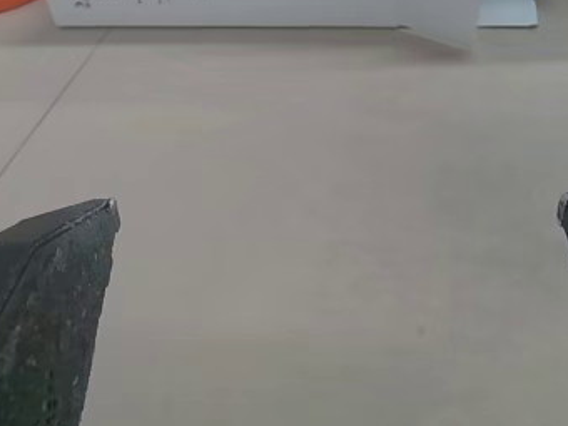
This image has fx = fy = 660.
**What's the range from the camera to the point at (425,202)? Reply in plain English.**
From the viewpoint of this photo, the point at (425,202) is 275 millimetres away.

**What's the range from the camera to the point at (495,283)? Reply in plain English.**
From the viewpoint of this photo, the point at (495,283) is 236 millimetres away.

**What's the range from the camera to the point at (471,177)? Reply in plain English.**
From the viewpoint of this photo, the point at (471,177) is 285 millimetres away.

